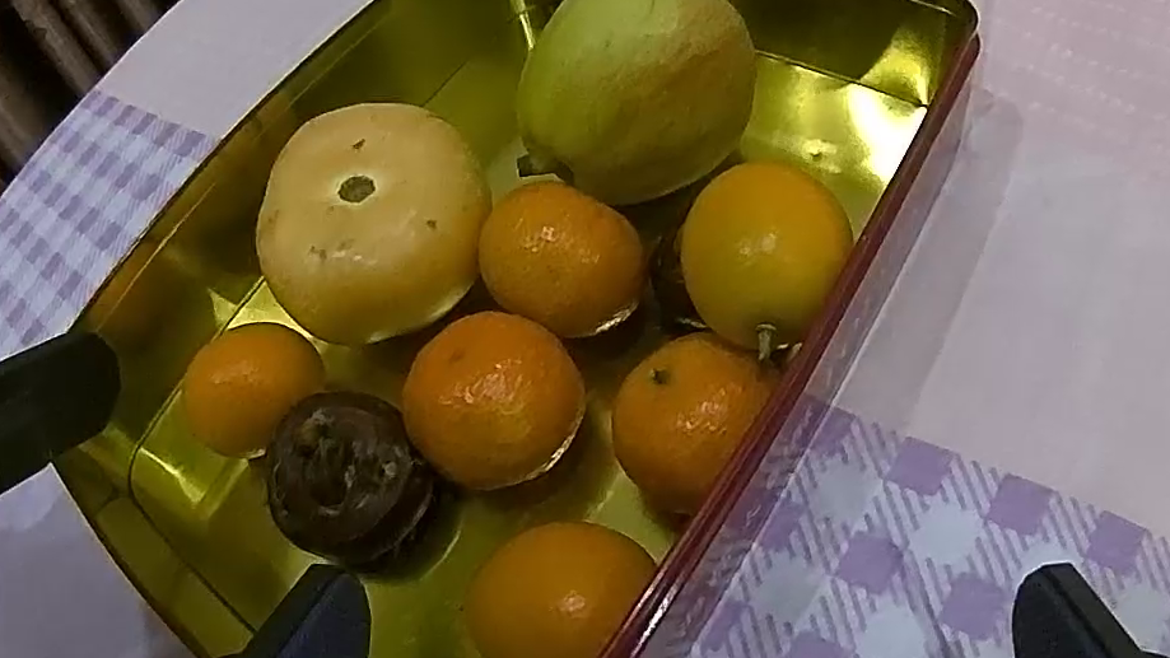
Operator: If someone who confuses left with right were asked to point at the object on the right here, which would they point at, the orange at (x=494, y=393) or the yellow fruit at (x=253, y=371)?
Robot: the yellow fruit
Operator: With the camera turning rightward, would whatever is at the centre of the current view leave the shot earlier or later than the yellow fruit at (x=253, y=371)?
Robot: later
